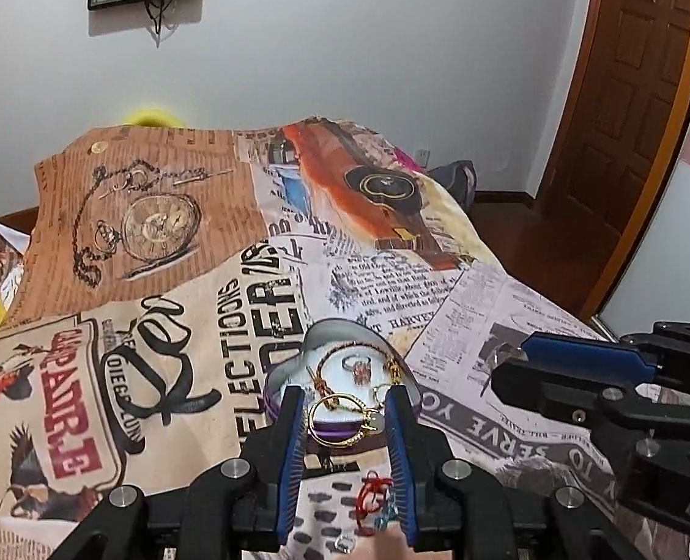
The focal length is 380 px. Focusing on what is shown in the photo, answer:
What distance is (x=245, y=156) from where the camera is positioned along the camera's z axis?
731mm

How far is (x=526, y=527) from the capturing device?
58 millimetres

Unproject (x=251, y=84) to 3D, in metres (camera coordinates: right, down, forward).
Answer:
(-0.348, -0.739, 1.246)

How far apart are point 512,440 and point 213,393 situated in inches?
8.41

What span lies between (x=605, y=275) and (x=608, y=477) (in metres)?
1.14

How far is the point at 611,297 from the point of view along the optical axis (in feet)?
3.57

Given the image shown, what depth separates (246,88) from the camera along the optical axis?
4.099ft

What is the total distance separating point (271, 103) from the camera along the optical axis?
132.9 cm

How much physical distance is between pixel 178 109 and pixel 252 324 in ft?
4.08

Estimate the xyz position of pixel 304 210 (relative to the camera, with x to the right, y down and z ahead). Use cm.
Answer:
(-6.6, -11.5, 61.1)

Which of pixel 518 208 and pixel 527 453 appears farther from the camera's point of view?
pixel 518 208

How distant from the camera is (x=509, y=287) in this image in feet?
1.26

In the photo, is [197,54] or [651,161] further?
[651,161]

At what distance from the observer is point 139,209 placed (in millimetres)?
515

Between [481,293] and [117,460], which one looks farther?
[481,293]

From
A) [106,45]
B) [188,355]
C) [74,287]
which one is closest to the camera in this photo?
[188,355]

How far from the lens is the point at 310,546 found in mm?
161

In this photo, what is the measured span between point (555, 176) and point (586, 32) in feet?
2.98

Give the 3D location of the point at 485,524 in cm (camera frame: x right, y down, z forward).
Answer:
(2.7, 4.7, 5.7)

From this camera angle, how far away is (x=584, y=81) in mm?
1513

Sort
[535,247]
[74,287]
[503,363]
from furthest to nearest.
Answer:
[535,247], [74,287], [503,363]

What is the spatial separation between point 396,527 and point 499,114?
2002 millimetres

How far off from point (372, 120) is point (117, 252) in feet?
4.34
